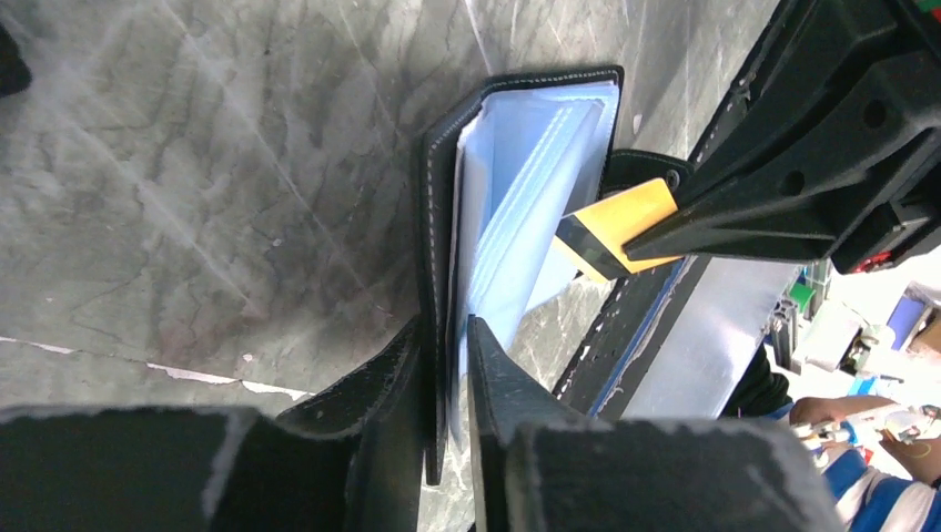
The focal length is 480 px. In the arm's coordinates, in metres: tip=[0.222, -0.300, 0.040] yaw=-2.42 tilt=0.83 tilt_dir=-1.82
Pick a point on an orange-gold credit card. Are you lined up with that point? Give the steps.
Orange-gold credit card: pixel (596, 229)
Going straight down, the gripper lands at: (393, 288)
Gap right in the image ≈ 0.090 m
Gap up in the image ≈ 0.006 m
Image right, in the arm's axes = (cos(yaw), sin(yaw)) = (cos(-2.42), sin(-2.42)) = (-0.751, -0.661)
Image up, in the arm's axes = (-sin(yaw), cos(yaw)) = (0.661, -0.751)
Move = gap right · image right + gap up · image up = 0.090 · (-0.751, -0.661) + 0.006 · (0.661, -0.751) = (-0.064, -0.064) m
Target = tip + move = (0.222, -0.300) + (-0.064, -0.064) = (0.158, -0.364) m
Distance to move = √((-0.064)² + (-0.064)²) = 0.091 m
Lined up (within 0.02 m)? 0.091 ≥ 0.02, so no
